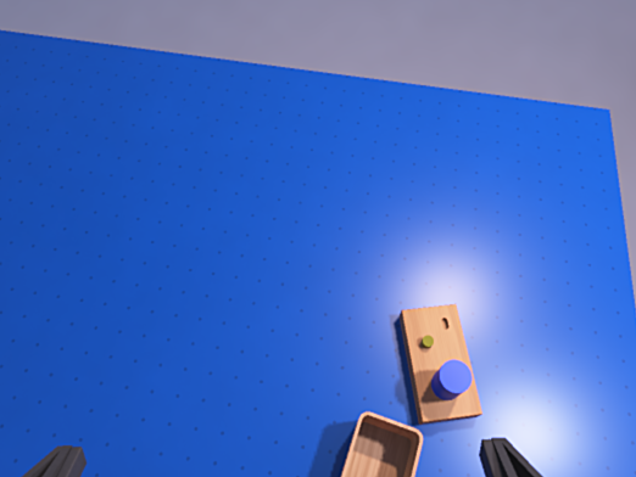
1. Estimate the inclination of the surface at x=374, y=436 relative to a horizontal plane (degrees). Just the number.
0
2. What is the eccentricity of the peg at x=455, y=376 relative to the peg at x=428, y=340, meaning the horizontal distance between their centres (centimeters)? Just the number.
4
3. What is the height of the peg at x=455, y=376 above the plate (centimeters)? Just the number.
3
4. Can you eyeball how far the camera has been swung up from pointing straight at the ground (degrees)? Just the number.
25
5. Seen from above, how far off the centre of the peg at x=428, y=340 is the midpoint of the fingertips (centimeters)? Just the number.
13
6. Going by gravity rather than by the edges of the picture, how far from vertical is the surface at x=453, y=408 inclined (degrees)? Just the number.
90
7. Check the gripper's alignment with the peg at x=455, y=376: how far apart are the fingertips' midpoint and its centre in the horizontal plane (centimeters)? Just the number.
12
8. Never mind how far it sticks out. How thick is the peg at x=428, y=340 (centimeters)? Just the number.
1
